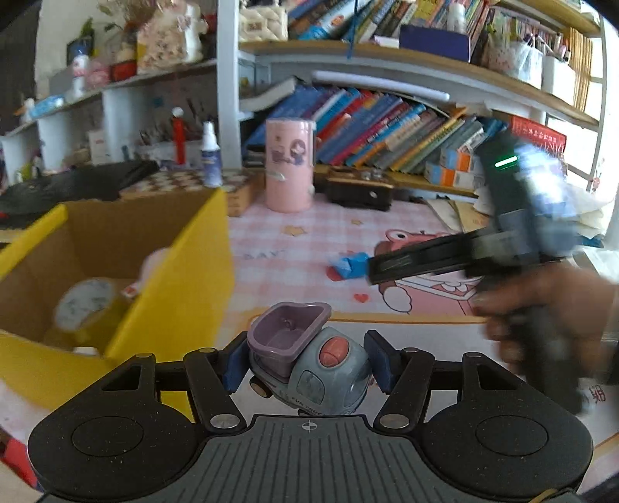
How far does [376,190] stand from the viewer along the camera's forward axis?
0.50 m

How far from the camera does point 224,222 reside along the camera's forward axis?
10.81 inches

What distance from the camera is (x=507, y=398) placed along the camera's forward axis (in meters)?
0.06

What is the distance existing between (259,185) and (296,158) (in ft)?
0.45

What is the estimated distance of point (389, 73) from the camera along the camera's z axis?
536 millimetres

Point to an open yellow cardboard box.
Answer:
(186, 283)

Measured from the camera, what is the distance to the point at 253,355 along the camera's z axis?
12.0 cm

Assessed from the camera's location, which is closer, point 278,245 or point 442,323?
point 442,323

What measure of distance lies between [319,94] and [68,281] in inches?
22.90

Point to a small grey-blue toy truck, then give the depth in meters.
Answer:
[310,368], 0.108 meters

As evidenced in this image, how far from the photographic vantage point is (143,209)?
266 mm

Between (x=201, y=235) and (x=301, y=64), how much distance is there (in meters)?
0.67

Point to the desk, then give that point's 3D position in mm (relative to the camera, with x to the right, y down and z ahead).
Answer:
(294, 248), at (-23, -25, 397)

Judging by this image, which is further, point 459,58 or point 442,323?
point 459,58

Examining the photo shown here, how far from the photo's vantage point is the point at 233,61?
17.51 inches

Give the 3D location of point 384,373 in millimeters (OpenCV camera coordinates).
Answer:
(28, 40, 102)

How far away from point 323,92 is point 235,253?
0.42 m

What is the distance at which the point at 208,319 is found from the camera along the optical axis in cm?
23.1

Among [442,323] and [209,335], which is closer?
[209,335]

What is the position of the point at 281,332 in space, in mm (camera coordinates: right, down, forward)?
(-14, 30, 131)
